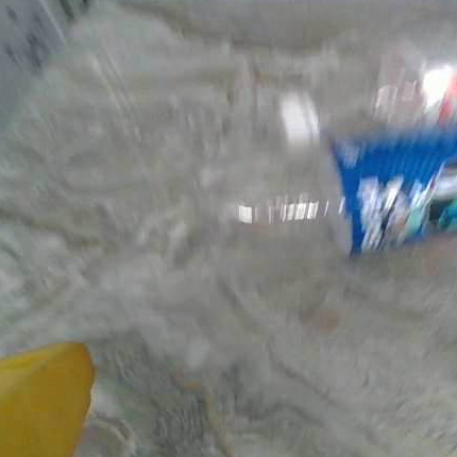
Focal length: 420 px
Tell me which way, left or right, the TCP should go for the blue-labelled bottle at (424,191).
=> Right
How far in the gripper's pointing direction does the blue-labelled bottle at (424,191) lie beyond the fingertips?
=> About 100 millimetres
